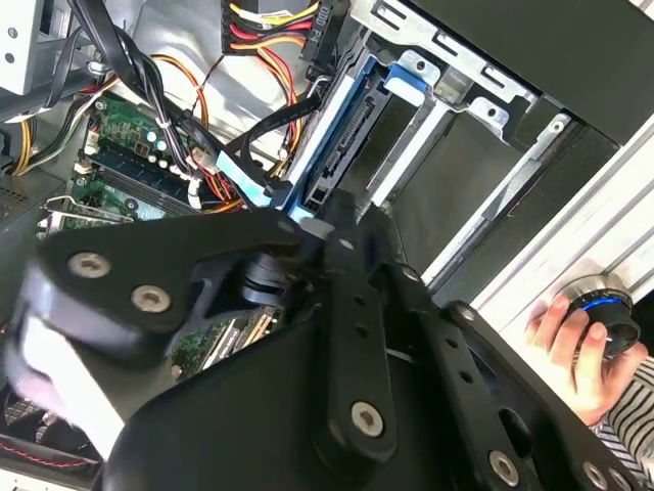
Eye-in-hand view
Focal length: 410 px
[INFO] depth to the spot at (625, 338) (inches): 14.8
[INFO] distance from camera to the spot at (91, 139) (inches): 12.3
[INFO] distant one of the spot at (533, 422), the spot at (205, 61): spot at (205, 61)
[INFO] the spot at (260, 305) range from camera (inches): 4.2
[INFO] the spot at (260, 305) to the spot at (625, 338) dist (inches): 16.1
